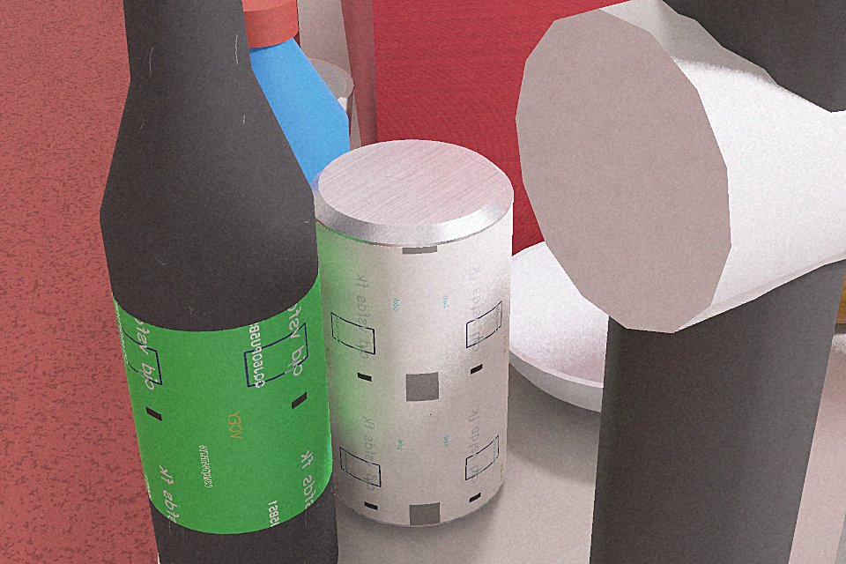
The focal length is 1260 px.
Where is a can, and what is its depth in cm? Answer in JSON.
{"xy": [415, 328], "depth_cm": 39.2}
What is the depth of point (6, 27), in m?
2.58
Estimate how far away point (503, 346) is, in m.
0.42
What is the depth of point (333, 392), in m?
0.42
